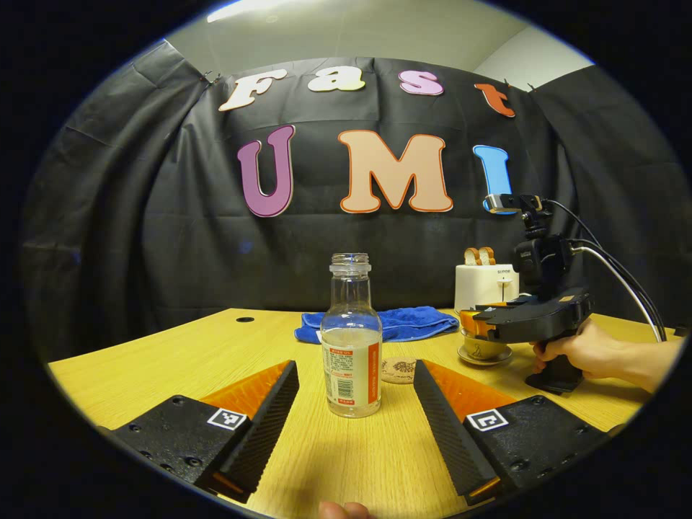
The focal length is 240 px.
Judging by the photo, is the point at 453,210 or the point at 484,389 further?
the point at 453,210

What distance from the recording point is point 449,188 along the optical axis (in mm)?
630

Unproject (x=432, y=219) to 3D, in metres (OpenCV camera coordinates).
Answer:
(0.254, -0.136, 0.641)

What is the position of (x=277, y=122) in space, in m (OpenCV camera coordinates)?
(-0.250, -0.551, 0.663)

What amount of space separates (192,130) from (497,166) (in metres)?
1.212

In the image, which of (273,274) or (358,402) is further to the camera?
(273,274)

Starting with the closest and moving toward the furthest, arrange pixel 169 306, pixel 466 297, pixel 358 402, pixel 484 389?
1. pixel 484 389
2. pixel 358 402
3. pixel 466 297
4. pixel 169 306

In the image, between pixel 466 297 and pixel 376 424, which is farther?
pixel 466 297

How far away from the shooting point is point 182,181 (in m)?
0.682

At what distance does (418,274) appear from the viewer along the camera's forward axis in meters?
0.646

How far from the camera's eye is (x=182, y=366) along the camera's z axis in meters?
0.275

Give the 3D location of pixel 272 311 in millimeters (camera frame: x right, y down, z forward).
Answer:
(-245, 191, 716)

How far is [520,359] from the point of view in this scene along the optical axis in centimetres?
25.5

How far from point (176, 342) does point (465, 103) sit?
1.252 meters

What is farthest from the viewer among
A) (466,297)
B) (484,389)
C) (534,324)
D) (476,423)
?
(466,297)

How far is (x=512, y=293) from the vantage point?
0.411m

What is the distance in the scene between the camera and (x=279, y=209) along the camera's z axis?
26.48 inches

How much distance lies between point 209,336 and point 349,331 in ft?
1.415

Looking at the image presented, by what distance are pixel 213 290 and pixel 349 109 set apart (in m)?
0.843

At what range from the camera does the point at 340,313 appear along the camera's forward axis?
0.198m

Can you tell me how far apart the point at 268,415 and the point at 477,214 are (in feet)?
2.478

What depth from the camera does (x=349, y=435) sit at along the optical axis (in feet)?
0.530

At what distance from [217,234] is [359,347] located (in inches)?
27.88
